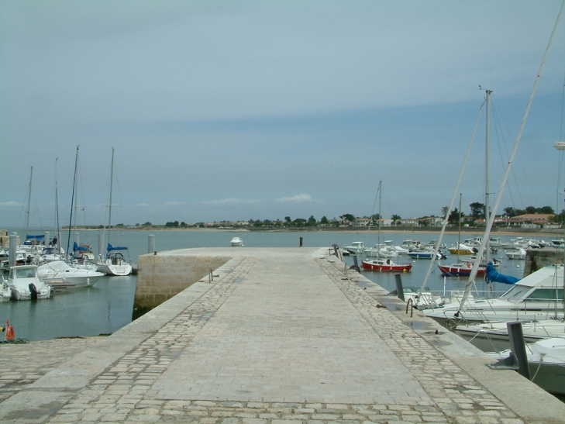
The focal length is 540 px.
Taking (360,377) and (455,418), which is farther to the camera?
(360,377)

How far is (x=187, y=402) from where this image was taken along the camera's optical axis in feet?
18.2

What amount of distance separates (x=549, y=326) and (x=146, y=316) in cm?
1034

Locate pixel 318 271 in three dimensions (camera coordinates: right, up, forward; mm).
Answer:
(1340, -2198, 19921)

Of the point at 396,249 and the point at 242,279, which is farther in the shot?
the point at 396,249

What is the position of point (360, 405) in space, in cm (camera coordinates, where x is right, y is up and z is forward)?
(80, -199, 557)

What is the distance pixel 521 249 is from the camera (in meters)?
76.8

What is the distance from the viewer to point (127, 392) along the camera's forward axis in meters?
5.81

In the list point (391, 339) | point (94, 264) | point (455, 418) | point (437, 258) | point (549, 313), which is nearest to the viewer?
point (455, 418)

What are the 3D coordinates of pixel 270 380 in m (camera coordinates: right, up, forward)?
(-0.14, -1.98, 6.37)

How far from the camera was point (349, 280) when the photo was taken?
16.9 meters

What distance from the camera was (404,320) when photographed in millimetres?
10443

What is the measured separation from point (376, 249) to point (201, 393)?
66.5m

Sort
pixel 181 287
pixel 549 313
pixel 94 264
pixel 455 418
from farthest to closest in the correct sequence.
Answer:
pixel 94 264
pixel 181 287
pixel 549 313
pixel 455 418

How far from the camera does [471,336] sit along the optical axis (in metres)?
14.7

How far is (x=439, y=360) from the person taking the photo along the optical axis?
24.5 feet

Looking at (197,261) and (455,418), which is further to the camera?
(197,261)

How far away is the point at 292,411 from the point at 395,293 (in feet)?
33.2

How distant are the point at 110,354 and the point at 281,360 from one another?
7.62 feet

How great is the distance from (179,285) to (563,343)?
51.9ft

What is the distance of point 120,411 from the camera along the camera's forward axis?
528 cm

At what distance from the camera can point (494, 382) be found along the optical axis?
642cm

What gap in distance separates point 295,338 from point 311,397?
2936 millimetres
